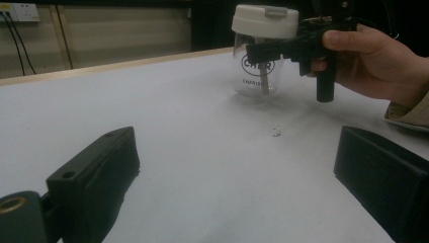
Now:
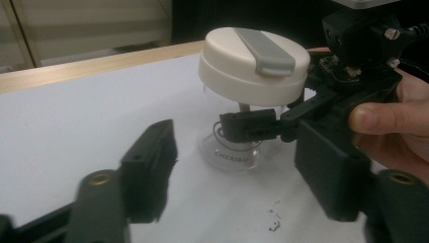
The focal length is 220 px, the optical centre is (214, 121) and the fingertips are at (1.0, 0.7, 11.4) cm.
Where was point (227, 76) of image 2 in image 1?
[248, 21]
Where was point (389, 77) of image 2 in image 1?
[348, 21]
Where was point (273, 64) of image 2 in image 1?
[274, 9]
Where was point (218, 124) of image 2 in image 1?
[244, 57]
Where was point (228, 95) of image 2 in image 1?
[250, 32]
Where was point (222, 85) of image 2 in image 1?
[246, 27]
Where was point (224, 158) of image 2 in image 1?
[248, 83]
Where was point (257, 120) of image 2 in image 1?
[267, 45]
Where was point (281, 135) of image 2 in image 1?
[283, 53]
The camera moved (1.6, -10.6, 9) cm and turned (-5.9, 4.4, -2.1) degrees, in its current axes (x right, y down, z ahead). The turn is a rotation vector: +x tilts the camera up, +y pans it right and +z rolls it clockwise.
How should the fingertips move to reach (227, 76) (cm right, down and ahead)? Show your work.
In image 1: (248, 21)
Lens distortion: small
Without the rotation = (248, 21) rotated by (5.9, -4.4, 2.1) degrees = (236, -6)
Shift in y = -6 − 76 = -82 px
Pixels from centre = -6 − 121 = -127 px
Depth = (focal length × move down − pixels from centre × move ahead) / shift = (220 × (-10.6) − (-127) × 9) / (-82) = (-2332 − (-1143)) / (-82) = -1189 / (-82) = 14.5 cm
Right of the camera = (x − centre x) × depth / focal length = (227 − 214) × 14.5 / 220 = 0.9 cm
Down from the camera = (y − centre y) × depth / focal length = (76 − 121) × 14.5 / 220 = -3.0 cm
From the fingertips = (right, down, depth) − fingertips = (0.9, -3.0, 14.5) − (1.0, 0.7, 11.4) = (-0.1, -3.7, 3.1) cm
Is that point where the fingertips would close? no
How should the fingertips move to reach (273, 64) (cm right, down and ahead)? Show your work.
In image 1: (274, 9)
Lens distortion: small
Without the rotation = (274, 9) rotated by (5.9, -4.4, 2.1) degrees = (264, -17)
Shift in y = -17 − 64 = -81 px
Pixels from centre = -17 − 121 = -138 px
Depth = (focal length × move down − pixels from centre × move ahead) / shift = (220 × (-10.6) − (-138) × 9) / (-81) = (-2332 − (-1242)) / (-81) = -1090 / (-81) = 13.5 cm
Right of the camera = (x − centre x) × depth / focal length = (273 − 214) × 13.5 / 220 = 3.6 cm
Down from the camera = (y − centre y) × depth / focal length = (64 − 121) × 13.5 / 220 = -3.5 cm
From the fingertips = (right, down, depth) − fingertips = (3.6, -3.5, 13.5) − (1.0, 0.7, 11.4) = (2.6, -4.2, 2.1) cm
Is that point where the fingertips would close? no
